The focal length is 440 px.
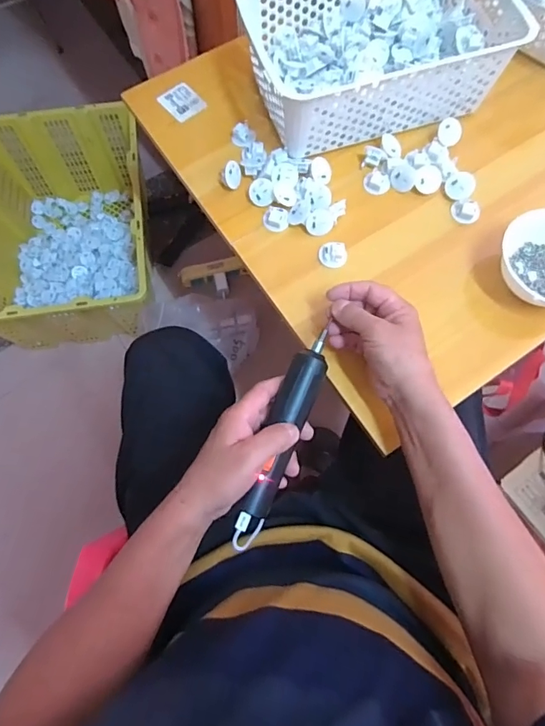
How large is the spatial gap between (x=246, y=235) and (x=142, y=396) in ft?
0.79

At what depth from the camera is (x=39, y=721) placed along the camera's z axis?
12.79 inches

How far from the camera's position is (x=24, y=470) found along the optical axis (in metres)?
1.03

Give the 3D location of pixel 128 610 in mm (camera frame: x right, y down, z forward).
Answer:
(-115, 195, 362)

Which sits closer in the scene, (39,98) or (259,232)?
(259,232)

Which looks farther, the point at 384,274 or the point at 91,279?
the point at 91,279

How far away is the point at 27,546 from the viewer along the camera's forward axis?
1025 millimetres

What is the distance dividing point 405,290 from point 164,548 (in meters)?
0.37

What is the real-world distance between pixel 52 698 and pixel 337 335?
1.236ft

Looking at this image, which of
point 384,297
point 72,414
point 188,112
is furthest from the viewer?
point 72,414

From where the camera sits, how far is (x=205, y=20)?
28.59 inches

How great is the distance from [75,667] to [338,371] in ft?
1.12

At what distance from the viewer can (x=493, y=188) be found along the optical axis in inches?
21.41

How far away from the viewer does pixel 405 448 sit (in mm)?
422

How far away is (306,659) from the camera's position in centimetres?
33.6

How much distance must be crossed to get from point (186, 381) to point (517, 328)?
403 mm

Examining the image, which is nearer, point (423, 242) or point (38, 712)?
point (38, 712)

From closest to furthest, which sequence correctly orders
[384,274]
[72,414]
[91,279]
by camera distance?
[384,274] < [91,279] < [72,414]

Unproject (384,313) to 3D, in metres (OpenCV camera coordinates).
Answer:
(0.112, -0.053, 0.444)

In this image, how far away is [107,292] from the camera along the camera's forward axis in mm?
928

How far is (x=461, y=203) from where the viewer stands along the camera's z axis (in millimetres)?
532

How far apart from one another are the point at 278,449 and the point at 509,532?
0.19m

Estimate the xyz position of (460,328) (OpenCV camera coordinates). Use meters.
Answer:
(0.214, -0.043, 0.509)
